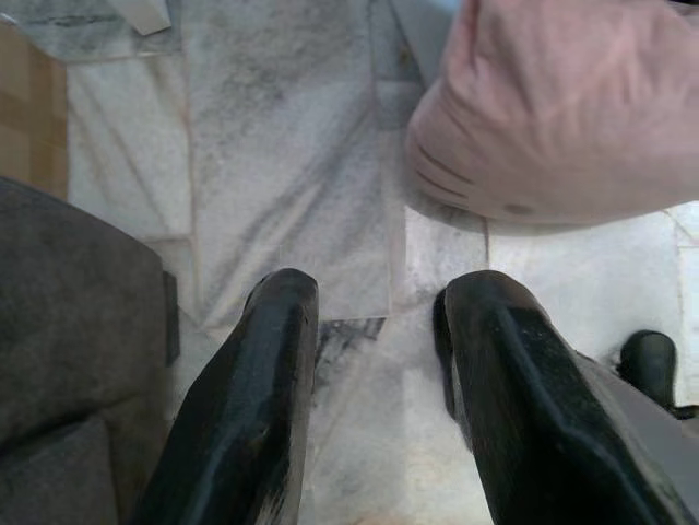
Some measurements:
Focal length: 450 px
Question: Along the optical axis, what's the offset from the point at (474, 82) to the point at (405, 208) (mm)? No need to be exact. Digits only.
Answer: 288

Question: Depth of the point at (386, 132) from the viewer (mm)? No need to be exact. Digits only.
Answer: 655

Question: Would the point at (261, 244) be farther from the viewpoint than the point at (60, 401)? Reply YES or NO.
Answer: YES

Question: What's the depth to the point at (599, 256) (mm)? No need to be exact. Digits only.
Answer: 628

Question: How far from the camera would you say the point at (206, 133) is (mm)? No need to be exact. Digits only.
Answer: 675

